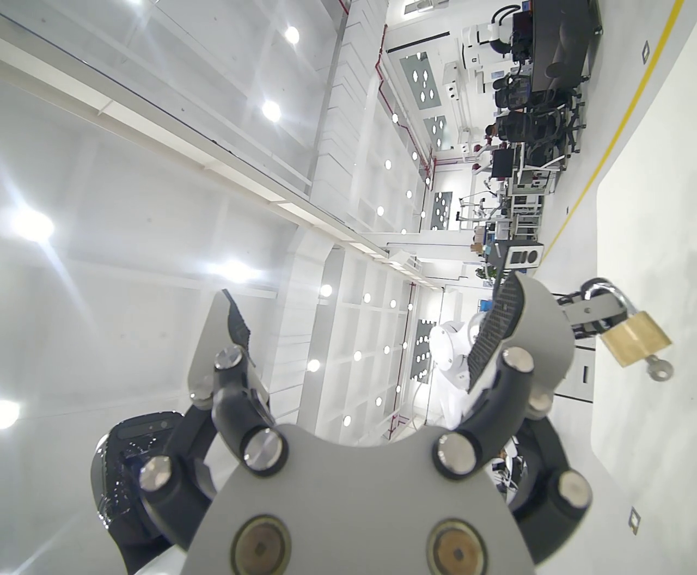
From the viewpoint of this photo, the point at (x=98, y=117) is 2.0 meters away.
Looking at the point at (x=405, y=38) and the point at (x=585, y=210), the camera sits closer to the point at (x=585, y=210).
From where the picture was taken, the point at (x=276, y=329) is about 3.8 meters away.
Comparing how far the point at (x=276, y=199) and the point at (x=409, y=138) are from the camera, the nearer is the point at (x=276, y=199).
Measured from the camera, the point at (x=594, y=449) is 0.5 meters away.
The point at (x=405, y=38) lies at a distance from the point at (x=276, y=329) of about 6.2 meters.
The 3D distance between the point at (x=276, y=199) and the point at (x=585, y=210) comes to 3.7 meters.
